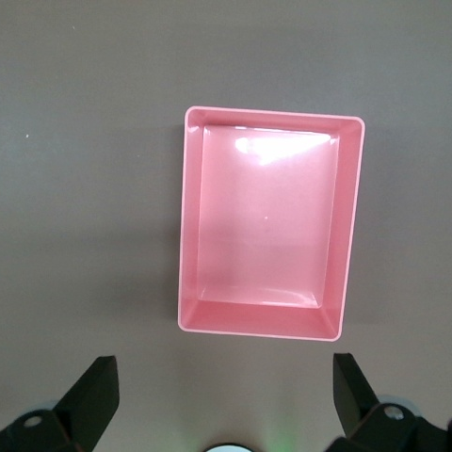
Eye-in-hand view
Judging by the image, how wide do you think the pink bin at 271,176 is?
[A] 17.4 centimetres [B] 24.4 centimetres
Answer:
[B] 24.4 centimetres
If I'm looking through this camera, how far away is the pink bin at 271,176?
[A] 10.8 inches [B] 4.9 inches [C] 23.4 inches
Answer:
[C] 23.4 inches
